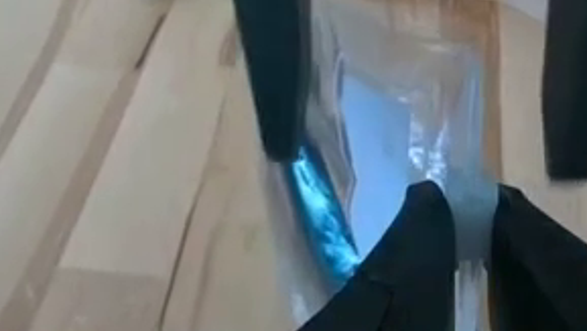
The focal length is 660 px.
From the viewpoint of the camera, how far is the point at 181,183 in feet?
0.99

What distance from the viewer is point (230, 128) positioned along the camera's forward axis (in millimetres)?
316

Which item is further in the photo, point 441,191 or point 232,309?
point 232,309

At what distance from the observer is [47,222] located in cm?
29.5

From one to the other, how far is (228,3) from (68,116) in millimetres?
102

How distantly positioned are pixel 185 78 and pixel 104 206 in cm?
7.5

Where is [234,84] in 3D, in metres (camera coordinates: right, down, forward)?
(-0.028, -0.040, 0.332)

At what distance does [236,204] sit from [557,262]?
0.23 m

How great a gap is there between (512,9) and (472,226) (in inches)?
11.41

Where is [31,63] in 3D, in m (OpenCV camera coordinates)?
(-0.126, -0.051, 0.346)

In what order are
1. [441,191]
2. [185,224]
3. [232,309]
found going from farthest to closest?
[185,224] > [232,309] > [441,191]

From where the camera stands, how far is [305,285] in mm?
272

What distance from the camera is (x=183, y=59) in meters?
0.34

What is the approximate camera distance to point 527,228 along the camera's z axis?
8.5 cm

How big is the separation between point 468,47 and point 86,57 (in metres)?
0.19

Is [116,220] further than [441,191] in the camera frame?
Yes

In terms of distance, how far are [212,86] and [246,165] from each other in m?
0.05

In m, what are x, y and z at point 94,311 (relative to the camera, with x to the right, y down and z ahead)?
(-0.073, 0.054, 0.272)

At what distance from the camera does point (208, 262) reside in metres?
0.28

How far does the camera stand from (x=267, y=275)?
0.902ft

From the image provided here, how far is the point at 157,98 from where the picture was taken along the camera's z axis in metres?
0.33

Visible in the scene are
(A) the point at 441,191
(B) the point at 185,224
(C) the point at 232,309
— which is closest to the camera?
(A) the point at 441,191

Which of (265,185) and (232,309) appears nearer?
(232,309)
